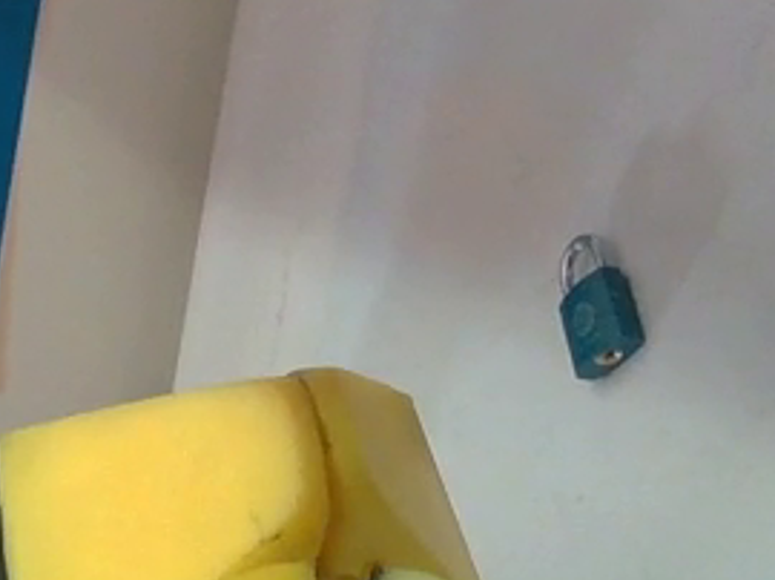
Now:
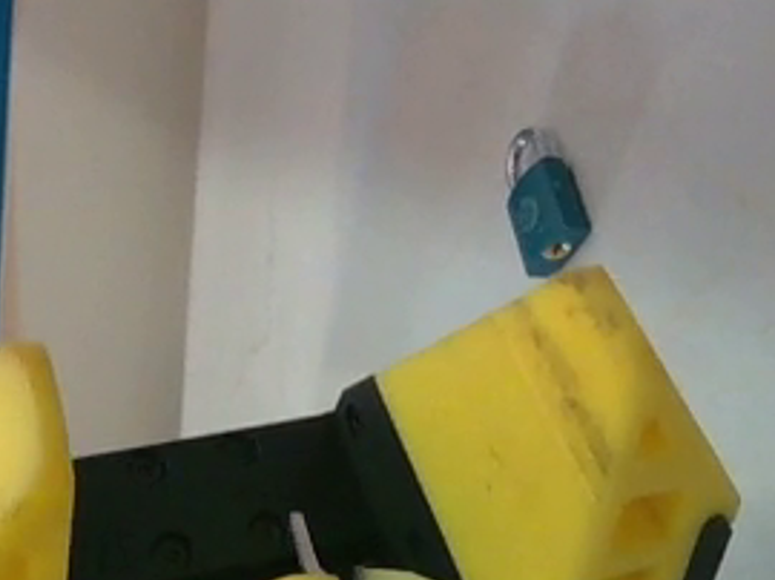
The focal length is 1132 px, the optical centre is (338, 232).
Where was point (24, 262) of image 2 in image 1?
[17, 292]
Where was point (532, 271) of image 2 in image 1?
[582, 374]
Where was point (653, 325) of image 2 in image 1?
[706, 442]
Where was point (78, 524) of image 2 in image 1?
out of view
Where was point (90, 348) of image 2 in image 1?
[74, 384]
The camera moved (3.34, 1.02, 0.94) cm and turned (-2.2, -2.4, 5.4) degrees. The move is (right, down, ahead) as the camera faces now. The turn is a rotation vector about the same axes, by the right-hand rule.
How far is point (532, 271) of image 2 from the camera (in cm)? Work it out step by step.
Same point in image 1: (582, 374)
Lens distortion: small
With the camera's turn undone = (582, 374) rotated by (2.2, 2.4, -5.4) degrees = (641, 305)
Parallax in x = 641 - 532 = 109 px
Pixels from centre = 641 - 338 = 303 px
Depth = (focal length · move right - pixels from centre · move ahead) / parallax = (1132 · 3.34 - 303 · 0.94) / 109 = (3780.88 - 284.82) / 109 = 3496.06 / 109 = 32.1 cm
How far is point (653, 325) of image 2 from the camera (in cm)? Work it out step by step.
Same point in image 1: (706, 442)
Lens distortion: small
With the camera's turn undone = (706, 442) rotated by (2.2, 2.4, -5.4) degrees = (773, 362)
Parallax in x = 773 - 653 = 120 px
Pixels from centre = 773 - 338 = 435 px
Depth = (focal length · move right - pixels from centre · move ahead) / parallax = (1132 · 3.34 - 435 · 0.94) / 120 = (3780.88 - 408.9) / 120 = 3371.98 / 120 = 28.1 cm
